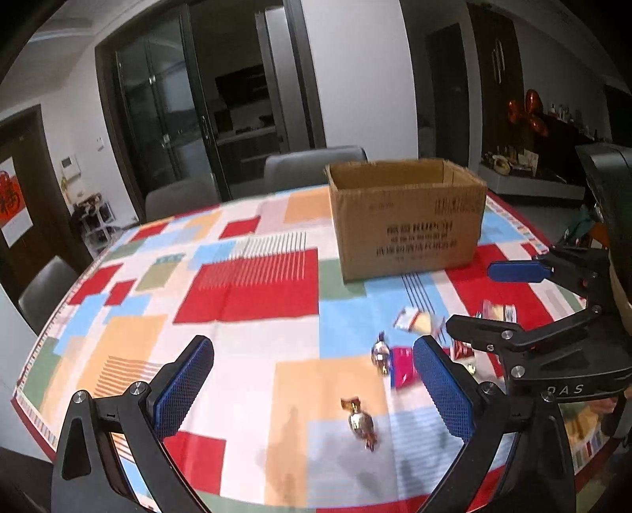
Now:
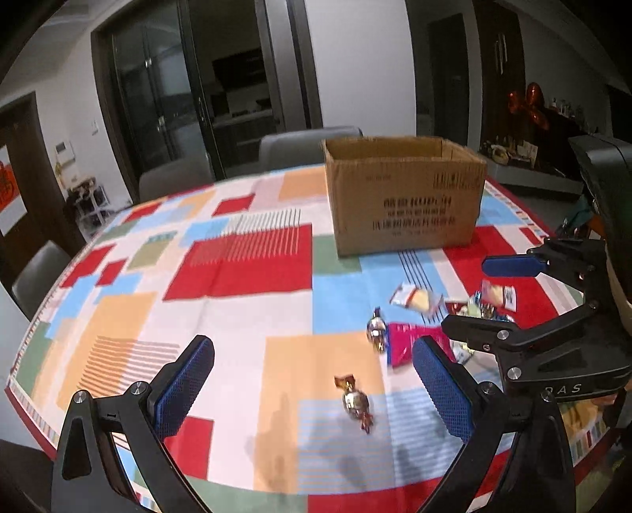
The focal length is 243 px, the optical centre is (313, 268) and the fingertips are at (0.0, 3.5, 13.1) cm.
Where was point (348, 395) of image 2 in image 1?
[354, 416]
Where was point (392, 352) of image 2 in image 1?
[396, 375]
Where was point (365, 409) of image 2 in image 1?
[370, 428]
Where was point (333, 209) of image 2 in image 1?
[338, 236]
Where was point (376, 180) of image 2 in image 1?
[379, 209]
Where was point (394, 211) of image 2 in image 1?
[397, 237]
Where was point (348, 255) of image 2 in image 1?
[353, 279]
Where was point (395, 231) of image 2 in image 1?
[399, 256]
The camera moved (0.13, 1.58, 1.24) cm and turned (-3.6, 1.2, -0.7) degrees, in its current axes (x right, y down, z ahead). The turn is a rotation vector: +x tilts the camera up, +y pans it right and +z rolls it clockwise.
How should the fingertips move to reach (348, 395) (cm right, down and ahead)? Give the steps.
Same point in image 1: (354, 416)
Lens distortion: too large to triangulate
Estimated depth ≈ 20.3 cm
Right of the camera ≈ 3.3 cm
Down from the camera ≈ 11.9 cm
Offset = (right, down, depth) - fingertips = (3.3, 11.9, 20.3) - (0.0, 3.5, 13.1) = (3.3, 8.4, 7.2) cm
Between the fingers? no
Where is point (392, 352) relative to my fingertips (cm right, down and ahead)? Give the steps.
Same point in image 1: (396, 375)
Lens distortion: too large to triangulate
Estimated depth ≈ 22.9 cm
Right of the camera ≈ 8.2 cm
Down from the camera ≈ 8.6 cm
Offset = (right, down, depth) - fingertips = (8.2, 8.6, 22.9) - (0.0, 3.5, 13.1) = (8.2, 5.1, 9.8) cm
Between the fingers? no
